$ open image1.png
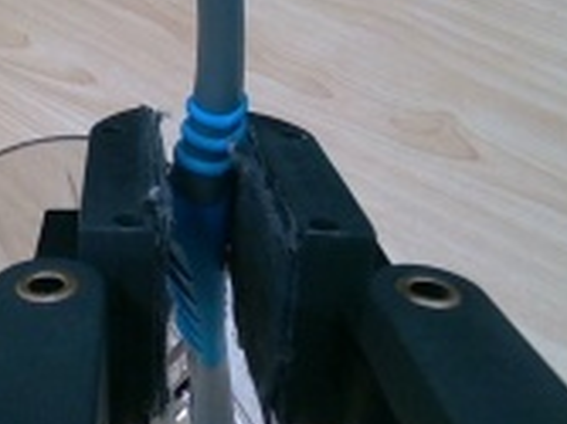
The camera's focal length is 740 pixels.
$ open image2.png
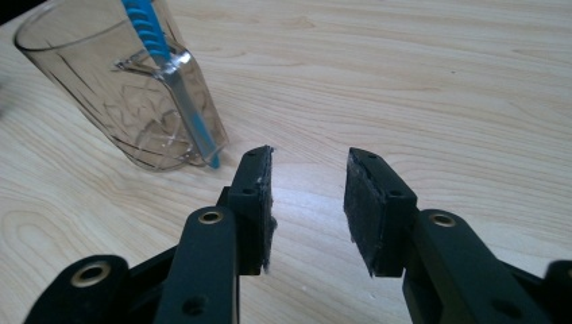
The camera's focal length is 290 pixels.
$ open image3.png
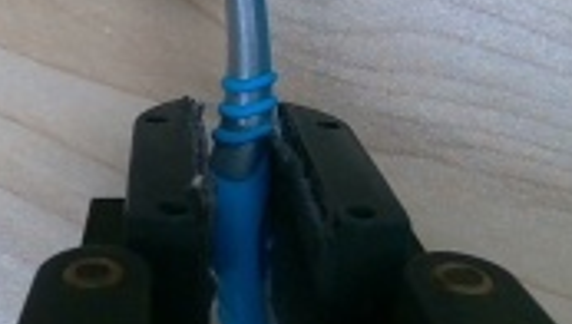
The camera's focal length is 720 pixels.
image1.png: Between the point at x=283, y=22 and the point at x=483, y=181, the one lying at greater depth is the point at x=283, y=22.
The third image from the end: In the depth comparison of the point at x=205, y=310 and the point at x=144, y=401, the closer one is the point at x=144, y=401.
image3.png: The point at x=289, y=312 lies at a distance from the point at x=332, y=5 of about two inches.
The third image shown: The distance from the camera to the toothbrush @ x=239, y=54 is four inches.
